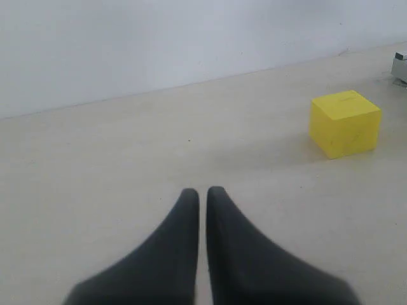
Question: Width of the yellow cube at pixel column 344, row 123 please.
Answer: 9.0 cm

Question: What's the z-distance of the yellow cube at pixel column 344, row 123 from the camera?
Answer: 36.6 cm

